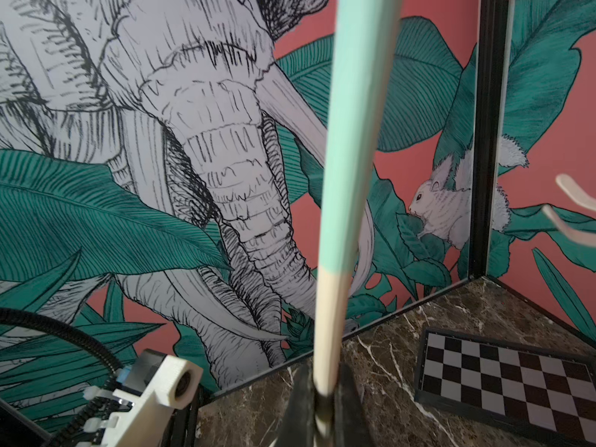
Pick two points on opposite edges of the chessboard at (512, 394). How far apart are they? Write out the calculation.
Physical size: about 12.9 cm
Edge pixels: (506, 429), (523, 345)
Size in the image = sqrt((523 - 506)^2 + (429 - 345)^2) = 86 px
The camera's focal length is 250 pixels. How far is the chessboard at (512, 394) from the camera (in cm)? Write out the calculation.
Depth = focal length * physical size / size in the image = 250 * 12.9 / 86 = 37.5 cm
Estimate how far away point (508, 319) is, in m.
0.512
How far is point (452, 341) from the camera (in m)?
0.460
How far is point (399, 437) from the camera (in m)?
0.391
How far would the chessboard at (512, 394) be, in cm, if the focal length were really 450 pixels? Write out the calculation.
Depth = focal length * physical size / size in the image = 450 * 12.9 / 86 = 67.5 cm
